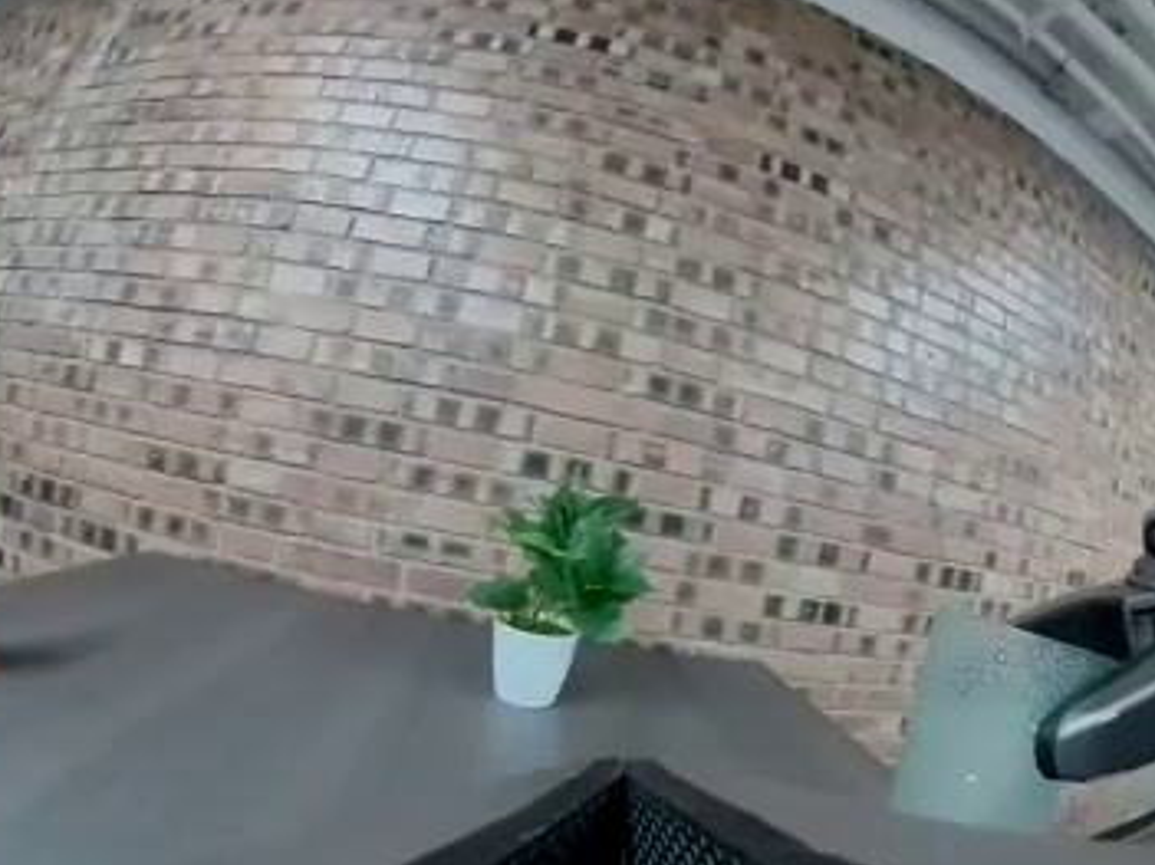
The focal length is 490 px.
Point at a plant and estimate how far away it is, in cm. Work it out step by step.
Location: (584, 573)
Endpoints: (548, 633), (581, 492)
Apparent size = √((581 − 548)² + (633 − 492)²) = 145 px
Real size ≈ 17.2 cm
Distance = focal length × real size / apparent size = 490 × 17.2 / 145 = 58.1 cm
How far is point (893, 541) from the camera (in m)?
1.00
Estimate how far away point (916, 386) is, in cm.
99.3
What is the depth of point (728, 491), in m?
0.92
